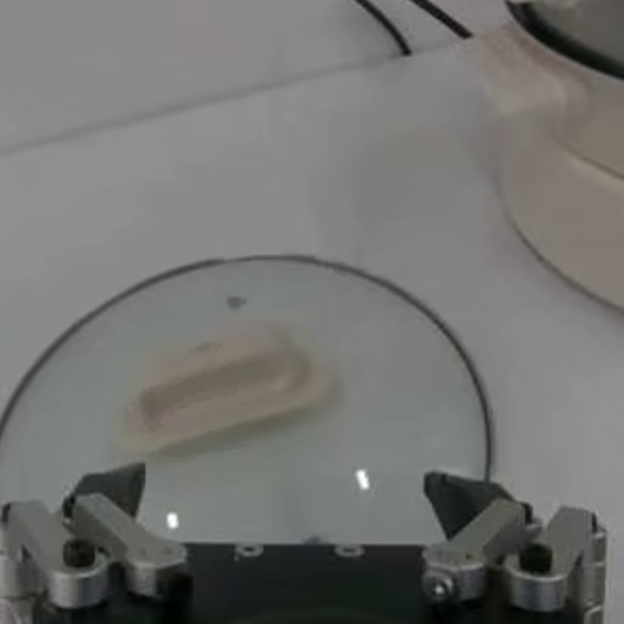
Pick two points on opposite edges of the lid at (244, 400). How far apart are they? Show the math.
Physical span ≈ 27.3 cm
Endpoints: (13, 400), (481, 400)
Apparent span = 481 - 13 = 468 px
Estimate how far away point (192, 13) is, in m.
0.60
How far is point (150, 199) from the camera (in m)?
0.56
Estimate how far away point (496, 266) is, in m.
0.45
